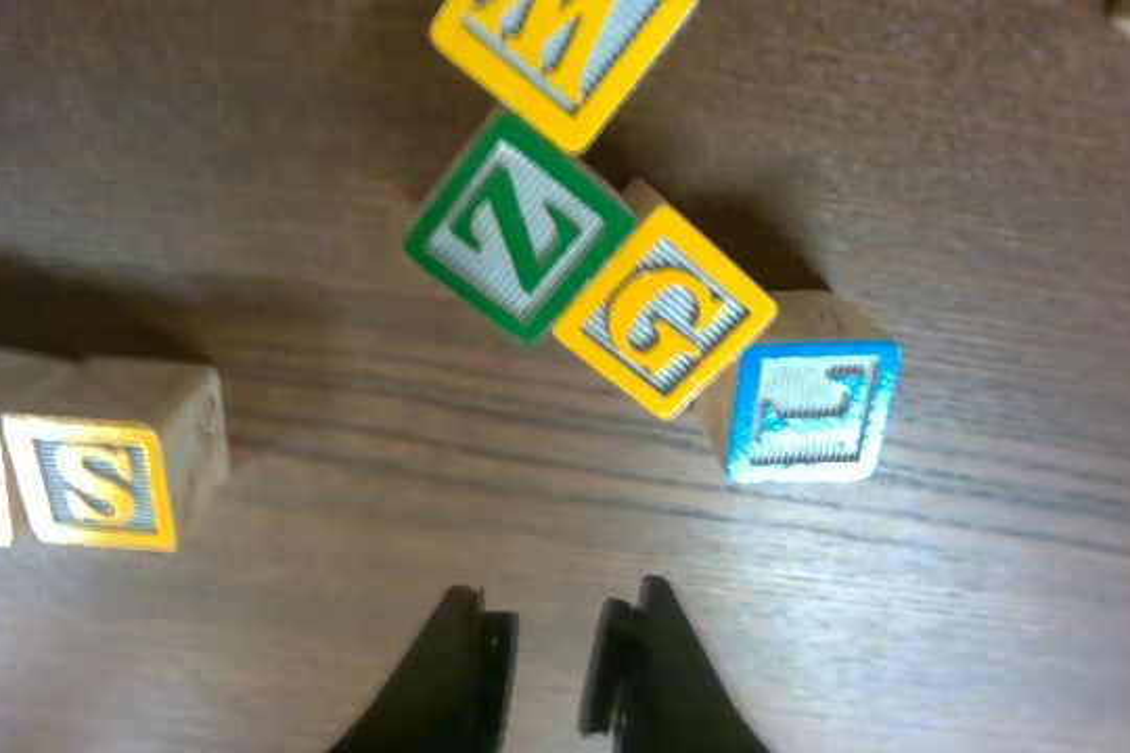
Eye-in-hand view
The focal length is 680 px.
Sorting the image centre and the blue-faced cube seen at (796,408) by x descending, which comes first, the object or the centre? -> the object
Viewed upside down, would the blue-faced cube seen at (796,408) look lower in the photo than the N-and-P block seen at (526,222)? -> no
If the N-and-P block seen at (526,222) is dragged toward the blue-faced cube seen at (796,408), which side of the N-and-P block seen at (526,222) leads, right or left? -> right
